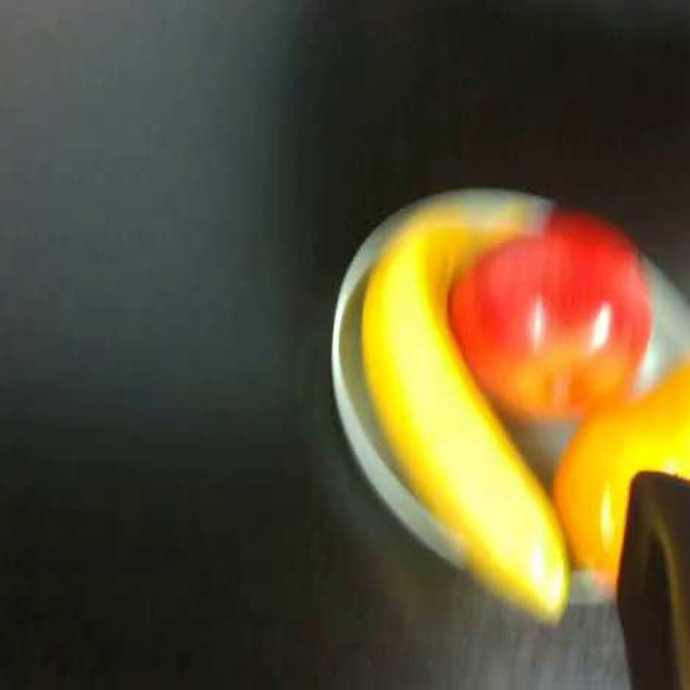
Question: Against the banana at (461, 462), is the apple at (549, 308) down or up in the picture? Return JSON.
Answer: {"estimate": "up"}

Question: Is the apple at (549, 308) over 3 centimeters across? Return JSON.
Answer: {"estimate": true}

Question: To get the banana at (461, 462) to the horizontal middle of the wrist-camera image, which way does it need to be moved sideways? Return JSON.
Answer: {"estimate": "left"}

Question: Camera stays still; the apple at (549, 308) moves. Right or left to be horizontally centred? Return JSON.
Answer: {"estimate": "left"}

